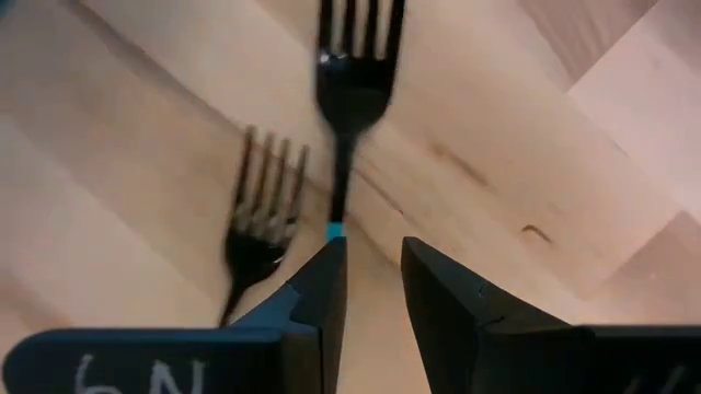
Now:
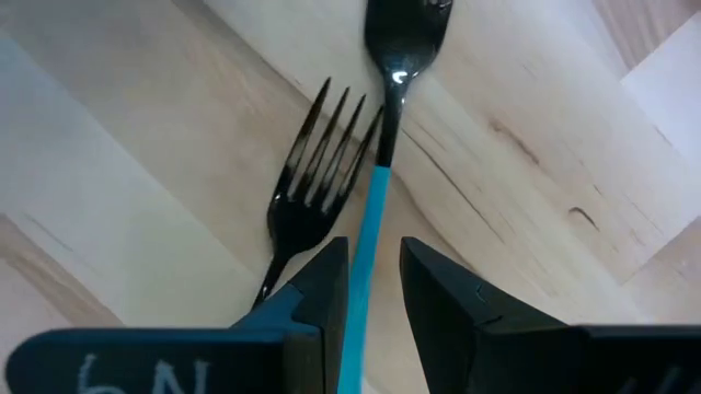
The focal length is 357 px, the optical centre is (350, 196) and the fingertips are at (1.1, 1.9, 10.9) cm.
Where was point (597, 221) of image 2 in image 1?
[554, 238]
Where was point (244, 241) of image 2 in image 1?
[204, 271]
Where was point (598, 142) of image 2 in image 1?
[548, 159]
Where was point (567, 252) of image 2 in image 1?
[524, 270]
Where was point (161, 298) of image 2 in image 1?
[133, 324]
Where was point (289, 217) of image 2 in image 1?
[245, 246]
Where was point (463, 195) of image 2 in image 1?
[411, 221]
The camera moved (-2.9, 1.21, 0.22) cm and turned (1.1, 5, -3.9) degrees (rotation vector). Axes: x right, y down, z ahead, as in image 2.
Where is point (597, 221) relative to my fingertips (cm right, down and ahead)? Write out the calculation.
In image 1: (554, 238)
Lens distortion: small
Corrected for the turn = (554, 238) rotated by (-1.1, -5, 3.9) degrees = (512, 255)
Parallax in x = 512 − 597 = -85 px
Pixels from centre = 512 − 350 = 162 px
Depth = (focal length × move right − pixels from centre × move ahead) / parallax = (357 × (-2.9) − 162 × 0.22) / (-85) = (-1035.3 − 35.64) / (-85) = -1070.94 / (-85) = 12.6 cm
Right of the camera = (x − centre x) × depth / focal length = (597 − 350) × 12.6 / 357 = 8.7 cm
Down from the camera = (y − centre y) × depth / focal length = (221 − 196) × 12.6 / 357 = 0.9 cm
From the fingertips = (right, down, depth) − fingertips = (8.7, 0.9, 12.6) − (1.1, 1.9, 10.9) = (7.6, -1.0, 1.7) cm
Would the fingertips close on that exact spot? no
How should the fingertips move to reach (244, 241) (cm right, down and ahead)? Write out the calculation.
In image 1: (204, 271)
Lens distortion: small
Corrected for the turn = (204, 271) rotated by (-1.1, -5, 3.9) degrees = (160, 270)
Parallax in x = 160 − 244 = -84 px
Pixels from centre = 160 − 350 = -190 px
Depth = (focal length × move right − pixels from centre × move ahead) / parallax = (357 × (-2.9) − (-190) × 0.22) / (-84) = (-1035.3 − (-41.8)) / (-84) = -993.5 / (-84) = 11.8 cm
Right of the camera = (x − centre x) × depth / focal length = (244 − 350) × 11.8 / 357 = -3.5 cm
Down from the camera = (y − centre y) × depth / focal length = (241 − 196) × 11.8 / 357 = 1.5 cm
From the fingertips = (right, down, depth) − fingertips = (-3.5, 1.5, 11.8) − (1.1, 1.9, 10.9) = (-4.6, -0.4, 0.9) cm
Would the fingertips close on that exact spot? maybe
